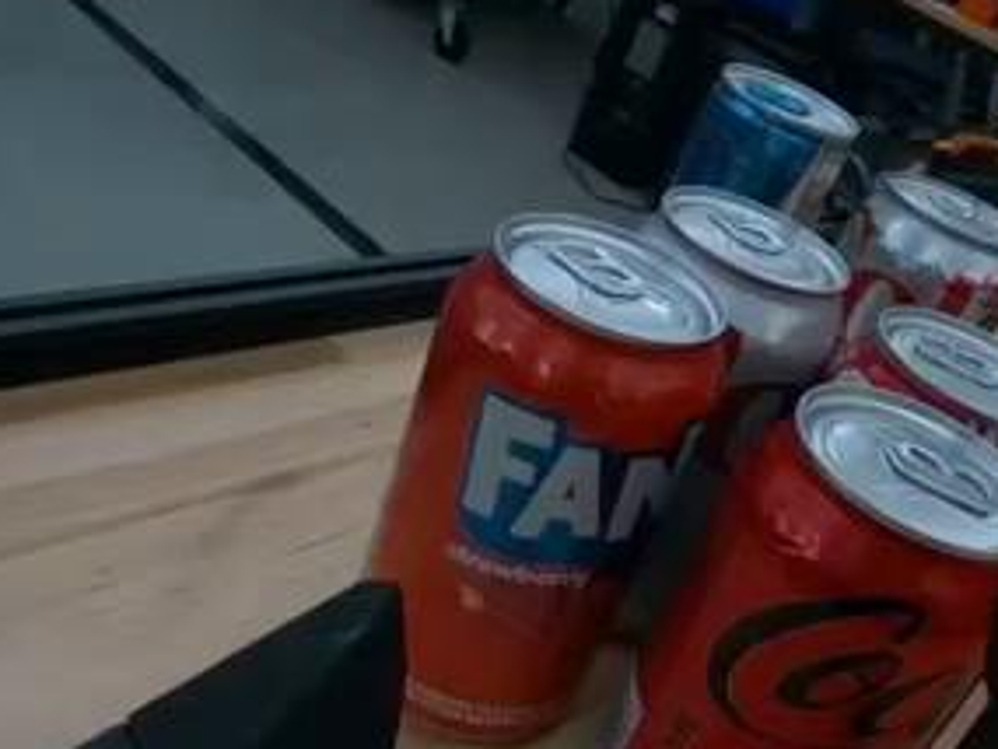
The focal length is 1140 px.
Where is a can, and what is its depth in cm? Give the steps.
Location: (824, 645)
Edge pixels: (672, 598), (937, 736)
Span in pixels = sqrt((937 - 672)^2 + (736 - 598)^2) = 299 px
Actual span: about 6.1 cm
Distance = focal length * actual span / span in pixels = 1140 * 6.1 / 299 = 23.3 cm
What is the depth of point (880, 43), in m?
3.245
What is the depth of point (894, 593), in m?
0.211
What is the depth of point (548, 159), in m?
3.120
